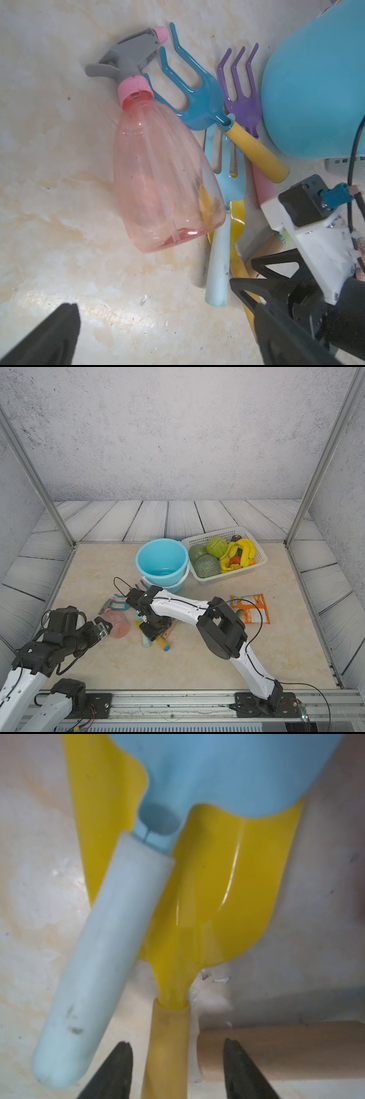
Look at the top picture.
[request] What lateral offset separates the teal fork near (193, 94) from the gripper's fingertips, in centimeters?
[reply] Roughly 4cm right for the teal fork near (193, 94).
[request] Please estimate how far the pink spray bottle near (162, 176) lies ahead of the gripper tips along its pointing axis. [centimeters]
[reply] It's 7cm.
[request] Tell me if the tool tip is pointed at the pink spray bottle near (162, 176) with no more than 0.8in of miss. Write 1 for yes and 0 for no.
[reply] 0
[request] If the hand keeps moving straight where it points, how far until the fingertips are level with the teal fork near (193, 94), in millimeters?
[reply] Estimated 188mm.
